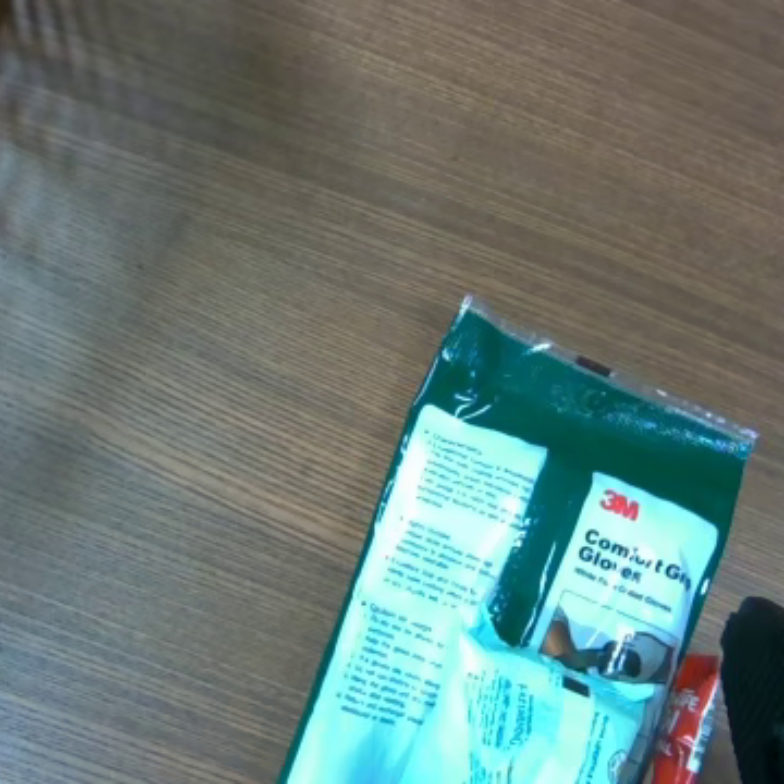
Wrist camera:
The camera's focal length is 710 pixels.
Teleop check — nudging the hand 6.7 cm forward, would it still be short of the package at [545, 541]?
yes
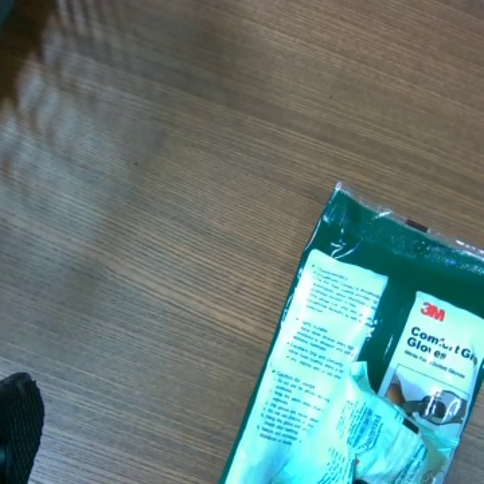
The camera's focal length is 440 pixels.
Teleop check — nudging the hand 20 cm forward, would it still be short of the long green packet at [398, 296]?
no
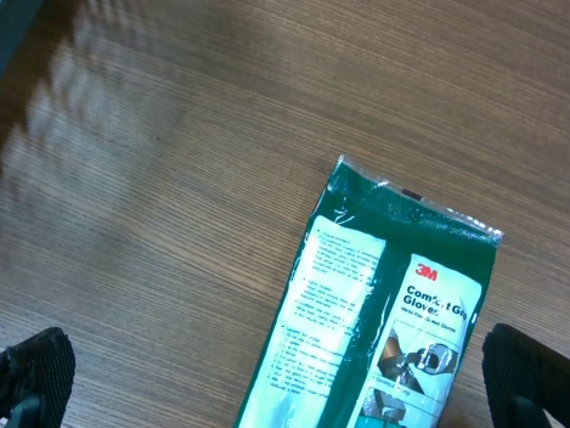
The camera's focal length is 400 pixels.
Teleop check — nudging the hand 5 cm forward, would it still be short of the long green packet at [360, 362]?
yes
